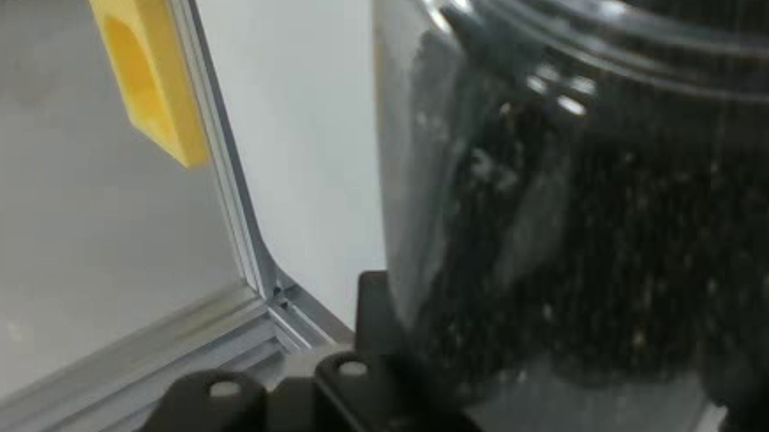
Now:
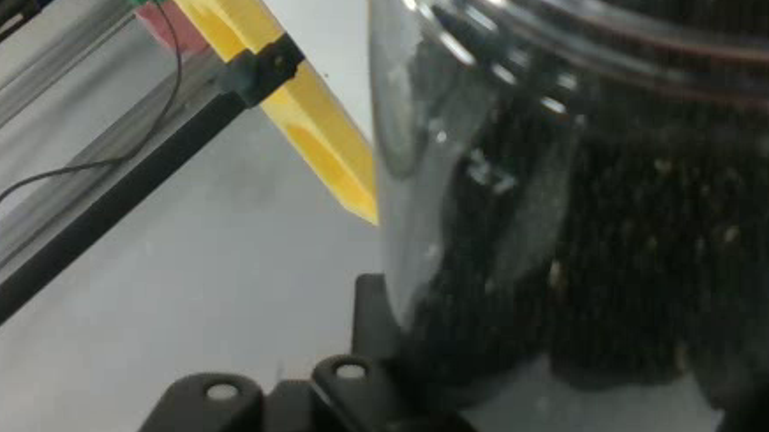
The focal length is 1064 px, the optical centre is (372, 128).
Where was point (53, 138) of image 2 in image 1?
out of view
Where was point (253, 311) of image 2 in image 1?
out of view
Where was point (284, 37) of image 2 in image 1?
out of view
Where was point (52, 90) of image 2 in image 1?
out of view
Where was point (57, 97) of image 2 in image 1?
out of view
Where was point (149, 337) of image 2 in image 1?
out of view
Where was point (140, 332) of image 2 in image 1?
out of view
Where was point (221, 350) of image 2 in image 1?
out of view
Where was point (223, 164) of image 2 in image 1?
out of view
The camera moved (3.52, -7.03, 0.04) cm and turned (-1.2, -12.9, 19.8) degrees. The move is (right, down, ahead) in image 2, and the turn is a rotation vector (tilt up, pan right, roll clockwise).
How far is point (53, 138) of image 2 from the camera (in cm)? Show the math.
Match in image 1: out of view, so can't triangulate
Depth by eye ≈ 260.0 cm
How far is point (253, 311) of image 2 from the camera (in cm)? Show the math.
Match in image 1: out of view, so can't triangulate
Depth by eye ≈ 141.4 cm
